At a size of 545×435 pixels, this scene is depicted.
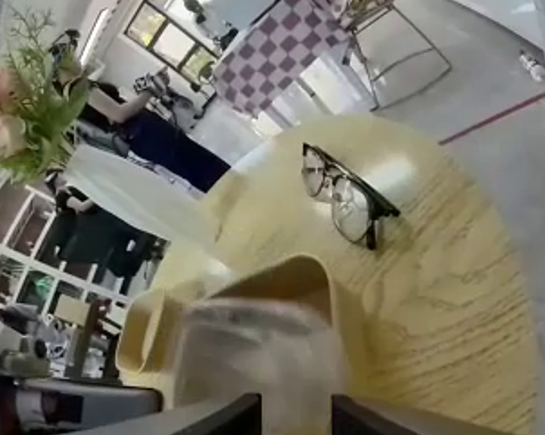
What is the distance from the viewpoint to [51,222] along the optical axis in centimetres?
337.5

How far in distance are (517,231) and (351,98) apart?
139.1 cm

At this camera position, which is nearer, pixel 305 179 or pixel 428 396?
pixel 428 396

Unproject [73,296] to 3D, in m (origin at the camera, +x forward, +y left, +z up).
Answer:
(3.151, 2.701, -0.970)

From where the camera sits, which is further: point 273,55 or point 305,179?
point 273,55

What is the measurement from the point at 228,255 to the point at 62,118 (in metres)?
0.245

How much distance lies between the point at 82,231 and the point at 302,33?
2.266 meters

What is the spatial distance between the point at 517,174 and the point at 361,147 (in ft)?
2.931

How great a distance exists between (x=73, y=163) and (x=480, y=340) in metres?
0.390

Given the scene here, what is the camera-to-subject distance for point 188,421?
71 mm

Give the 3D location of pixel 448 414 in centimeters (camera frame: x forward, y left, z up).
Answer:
(9.3, -8.3, -9.2)

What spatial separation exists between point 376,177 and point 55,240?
2.629 metres

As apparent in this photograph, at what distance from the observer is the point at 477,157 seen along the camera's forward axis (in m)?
0.873

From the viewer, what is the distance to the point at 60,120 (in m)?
0.256

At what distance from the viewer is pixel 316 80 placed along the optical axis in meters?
2.319

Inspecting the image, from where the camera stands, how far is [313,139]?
313 millimetres

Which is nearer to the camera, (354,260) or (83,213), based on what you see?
(354,260)

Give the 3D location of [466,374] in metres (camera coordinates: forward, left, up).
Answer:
(0.097, -0.093, -0.073)

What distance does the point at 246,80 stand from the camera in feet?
4.784

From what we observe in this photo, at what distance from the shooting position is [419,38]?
1509 mm

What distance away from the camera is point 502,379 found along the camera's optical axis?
3.29 inches

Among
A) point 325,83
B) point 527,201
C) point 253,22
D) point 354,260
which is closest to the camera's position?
point 354,260

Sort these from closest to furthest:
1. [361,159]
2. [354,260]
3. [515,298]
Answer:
[515,298] < [354,260] < [361,159]
